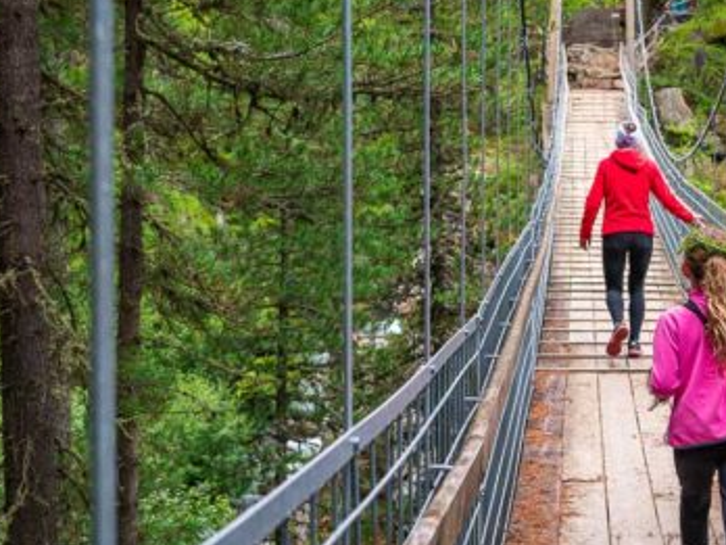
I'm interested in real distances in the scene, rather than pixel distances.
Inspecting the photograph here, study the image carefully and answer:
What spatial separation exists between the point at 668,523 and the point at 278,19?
4664 mm

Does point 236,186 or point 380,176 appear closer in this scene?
point 236,186

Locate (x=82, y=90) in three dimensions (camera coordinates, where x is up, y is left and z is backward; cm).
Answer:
(110, 170, -792)

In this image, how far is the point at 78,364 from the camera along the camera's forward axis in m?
7.28

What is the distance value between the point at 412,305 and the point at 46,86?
29.4 ft

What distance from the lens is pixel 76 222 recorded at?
872cm

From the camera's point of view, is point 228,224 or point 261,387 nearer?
point 228,224

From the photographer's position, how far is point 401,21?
568 inches

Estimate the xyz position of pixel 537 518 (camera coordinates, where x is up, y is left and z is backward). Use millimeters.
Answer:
(-1075, -761, -5827)

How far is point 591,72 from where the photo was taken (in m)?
34.6

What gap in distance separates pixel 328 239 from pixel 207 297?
56.2 inches

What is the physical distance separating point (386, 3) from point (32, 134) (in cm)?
372

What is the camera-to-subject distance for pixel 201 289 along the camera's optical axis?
29.2 feet

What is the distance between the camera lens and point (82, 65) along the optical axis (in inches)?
364

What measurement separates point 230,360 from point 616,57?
25870mm

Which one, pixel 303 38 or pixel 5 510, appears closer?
pixel 5 510

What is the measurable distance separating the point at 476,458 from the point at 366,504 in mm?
1054

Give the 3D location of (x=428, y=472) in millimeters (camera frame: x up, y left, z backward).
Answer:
(-519, -170, -3448)

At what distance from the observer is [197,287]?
29.1ft

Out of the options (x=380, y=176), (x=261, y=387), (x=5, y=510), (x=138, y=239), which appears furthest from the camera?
(x=261, y=387)

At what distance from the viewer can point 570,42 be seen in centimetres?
3886

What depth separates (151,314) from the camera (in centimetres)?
1539

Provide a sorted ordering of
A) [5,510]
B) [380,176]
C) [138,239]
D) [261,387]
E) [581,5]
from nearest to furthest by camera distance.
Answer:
[5,510], [138,239], [380,176], [261,387], [581,5]
